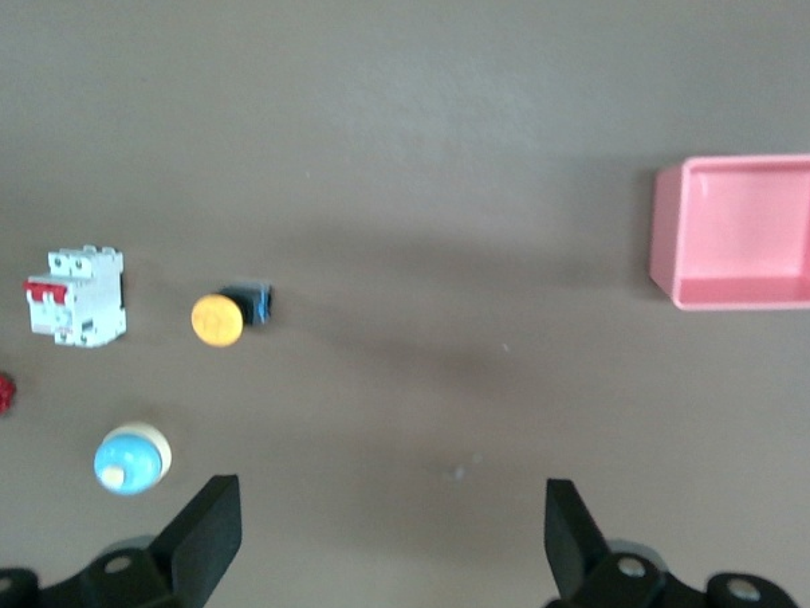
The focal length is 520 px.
If you push the yellow cap at (216,317) sideways from its right side, as seen from the camera, does it move away from the gripper or toward the gripper?
away from the gripper
In the camera's view, which direction should the gripper travel to get farther from the yellow cap at (216,317), right or left?
right
